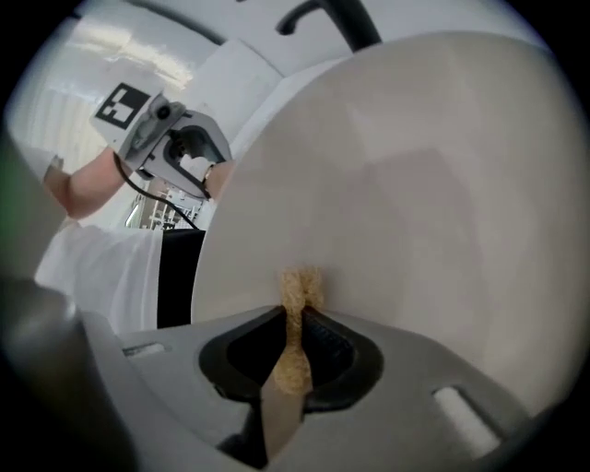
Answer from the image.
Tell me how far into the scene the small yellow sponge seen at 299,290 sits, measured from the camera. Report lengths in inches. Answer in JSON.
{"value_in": 4.4}

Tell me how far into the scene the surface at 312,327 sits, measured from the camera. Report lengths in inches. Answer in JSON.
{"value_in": 3.5}

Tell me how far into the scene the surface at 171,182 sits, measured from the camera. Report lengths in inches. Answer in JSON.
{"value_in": 5.1}

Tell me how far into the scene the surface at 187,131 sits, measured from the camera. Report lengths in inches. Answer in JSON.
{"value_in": 5.1}

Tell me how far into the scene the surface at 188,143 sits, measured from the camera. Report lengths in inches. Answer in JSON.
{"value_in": 6.0}

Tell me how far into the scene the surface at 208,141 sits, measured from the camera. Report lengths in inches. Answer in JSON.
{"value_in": 5.7}

